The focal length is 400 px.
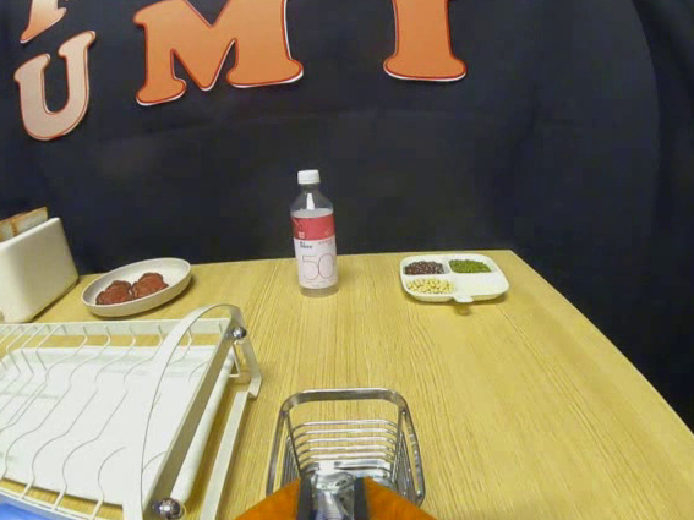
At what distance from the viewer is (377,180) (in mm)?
727

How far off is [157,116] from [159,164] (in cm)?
11.5

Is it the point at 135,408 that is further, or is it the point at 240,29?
the point at 240,29

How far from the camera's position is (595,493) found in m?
0.201

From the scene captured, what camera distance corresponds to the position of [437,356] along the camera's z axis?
0.391 meters

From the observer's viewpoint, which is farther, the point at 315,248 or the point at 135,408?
the point at 315,248

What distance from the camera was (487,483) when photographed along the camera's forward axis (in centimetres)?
22.8

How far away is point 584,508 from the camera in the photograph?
0.624 feet

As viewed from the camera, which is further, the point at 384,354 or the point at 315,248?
the point at 315,248

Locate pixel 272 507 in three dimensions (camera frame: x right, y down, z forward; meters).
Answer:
(-0.024, 0.089, 0.103)

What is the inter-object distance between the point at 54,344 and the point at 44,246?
10.04 inches

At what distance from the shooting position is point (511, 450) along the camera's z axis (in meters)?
0.257

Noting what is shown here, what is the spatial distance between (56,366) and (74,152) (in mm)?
601

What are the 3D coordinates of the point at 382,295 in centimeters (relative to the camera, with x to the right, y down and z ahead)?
(4.8, 5.4, 53.6)

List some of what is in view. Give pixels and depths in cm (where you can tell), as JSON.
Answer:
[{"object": "spoon", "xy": [334, 519]}, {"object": "rack", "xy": [61, 421], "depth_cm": 28.6}, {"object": "basket", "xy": [345, 439]}]

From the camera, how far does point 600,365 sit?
1.160 ft

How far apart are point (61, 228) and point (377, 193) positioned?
1.993ft

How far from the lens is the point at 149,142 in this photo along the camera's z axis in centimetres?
70.6
